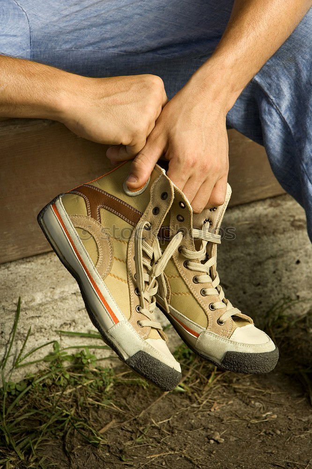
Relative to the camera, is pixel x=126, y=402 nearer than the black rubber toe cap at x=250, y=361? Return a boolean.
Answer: False
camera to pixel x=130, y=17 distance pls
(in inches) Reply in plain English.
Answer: Relative to the camera, pixel x=130, y=17 sits at a depth of 35.7 in.
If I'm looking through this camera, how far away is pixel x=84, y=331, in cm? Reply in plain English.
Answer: The camera sees pixel x=84, y=331 at a depth of 107.1 cm.
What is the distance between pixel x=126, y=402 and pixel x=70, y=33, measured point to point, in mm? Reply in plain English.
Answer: The actual distance between pixel x=126, y=402 and pixel x=70, y=33 is close to 546 mm.
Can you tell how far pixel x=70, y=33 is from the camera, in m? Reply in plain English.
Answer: Pixel x=70, y=33 appears at a camera distance of 0.890 m.
